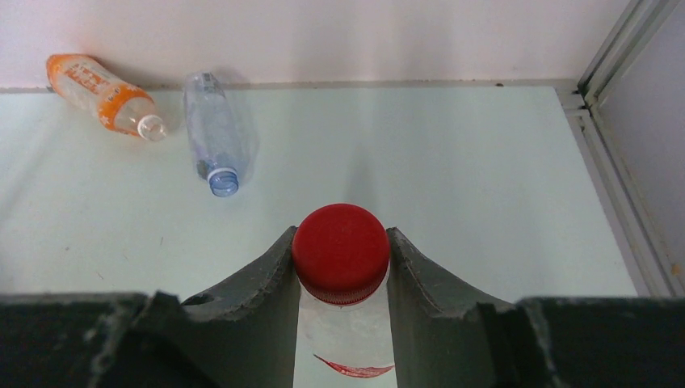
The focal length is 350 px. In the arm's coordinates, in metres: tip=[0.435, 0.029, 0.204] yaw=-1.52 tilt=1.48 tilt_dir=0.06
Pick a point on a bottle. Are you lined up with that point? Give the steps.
Bottle: pixel (89, 86)
Going straight down, the gripper lands at: (360, 336)
Offset right in the image ≈ -0.328 m
Offset up in the image ≈ 0.280 m
Image right, in the arm's axes = (cos(yaw), sin(yaw)) = (cos(-1.52), sin(-1.52)) = (0.051, -0.999)
Image up, in the arm's axes = (-sin(yaw), cos(yaw)) = (0.999, 0.051)
Move = offset right * image right + offset up * image up = -0.328 * (0.051, -0.999) + 0.280 * (0.999, 0.051) = (0.263, 0.342) m
New position = tip + move = (0.435, 0.029) + (0.263, 0.342) = (0.698, 0.371) m
Distance to move = sqrt(0.263^2 + 0.342^2) = 0.431 m
Lined up (within 0.02 m)? 0.431 >= 0.02, so no
